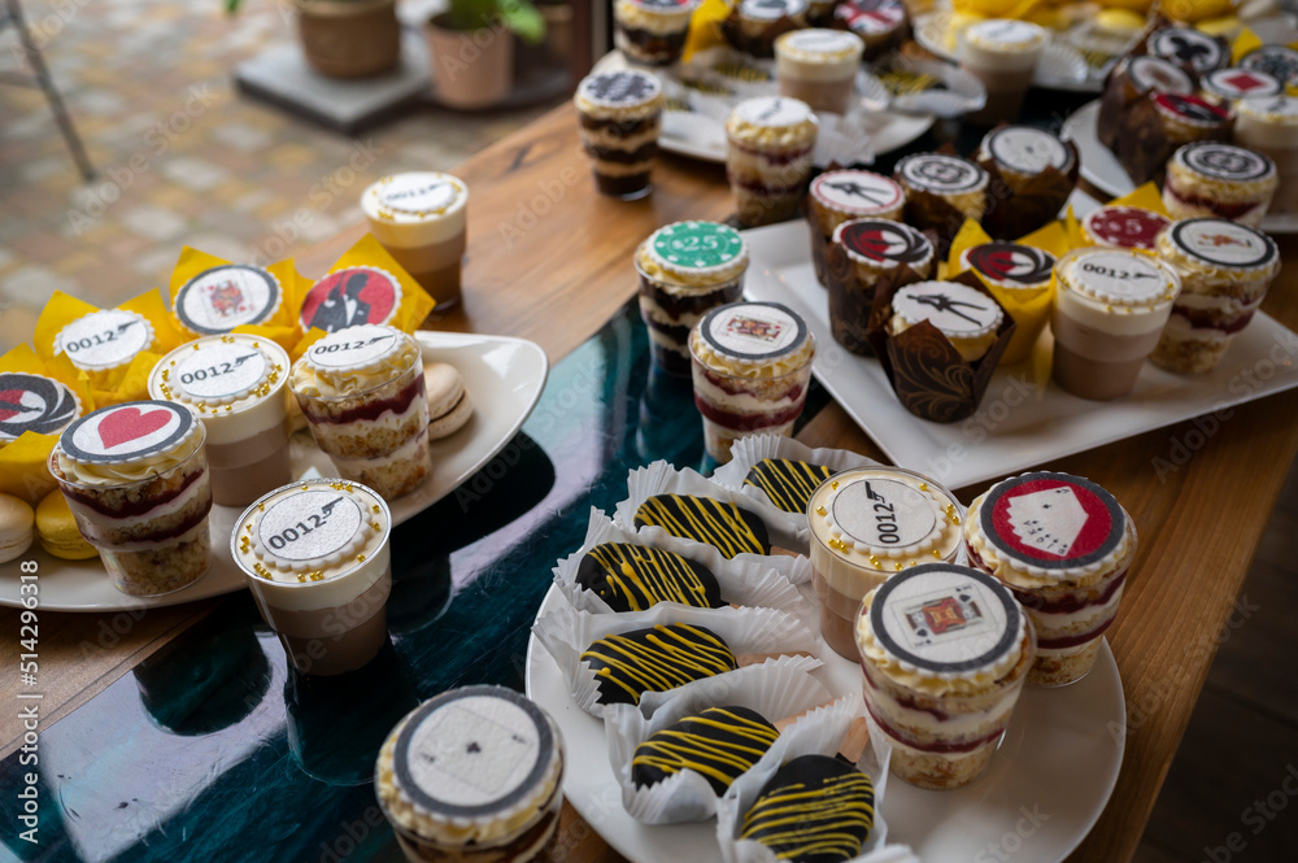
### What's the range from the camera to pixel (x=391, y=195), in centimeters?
Close to 79.1 centimeters.

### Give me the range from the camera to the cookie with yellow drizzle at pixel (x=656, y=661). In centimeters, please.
57.1 centimeters from the camera.

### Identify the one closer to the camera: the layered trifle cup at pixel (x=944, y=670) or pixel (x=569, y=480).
Pretty sure it's the layered trifle cup at pixel (x=944, y=670).

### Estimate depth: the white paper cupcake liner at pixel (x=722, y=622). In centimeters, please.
58.8 centimeters, roughly.

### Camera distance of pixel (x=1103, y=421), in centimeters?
That's 72.3 centimeters.

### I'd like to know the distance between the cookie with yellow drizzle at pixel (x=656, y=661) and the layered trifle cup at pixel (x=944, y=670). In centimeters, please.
That's roughly 11.1 centimeters.

